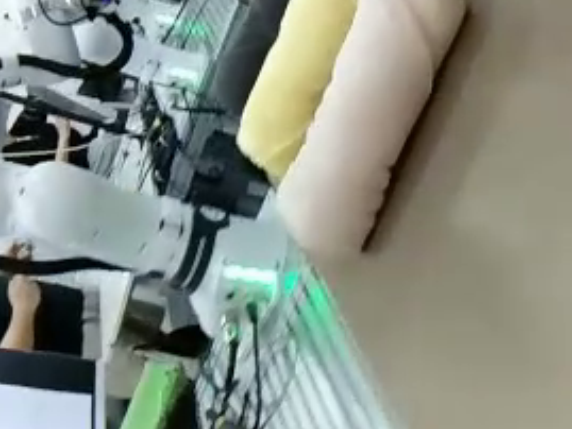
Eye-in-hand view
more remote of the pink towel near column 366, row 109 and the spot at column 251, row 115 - the spot at column 251, row 115
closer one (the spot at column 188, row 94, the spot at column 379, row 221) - the spot at column 379, row 221
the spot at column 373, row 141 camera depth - 0.53 m
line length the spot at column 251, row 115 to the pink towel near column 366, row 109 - 0.21 m
